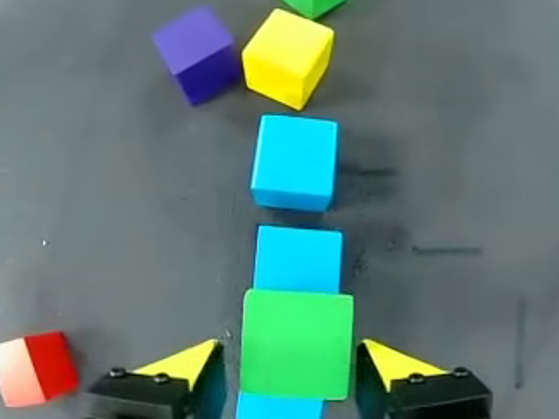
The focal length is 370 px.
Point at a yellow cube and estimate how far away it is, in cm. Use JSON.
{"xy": [285, 57], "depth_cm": 14.1}
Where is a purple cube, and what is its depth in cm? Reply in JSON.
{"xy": [194, 43], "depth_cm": 14.2}
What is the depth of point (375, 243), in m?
0.158
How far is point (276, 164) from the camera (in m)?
0.132
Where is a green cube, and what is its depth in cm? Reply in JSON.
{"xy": [297, 333], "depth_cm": 9.3}
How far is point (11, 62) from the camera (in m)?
0.172
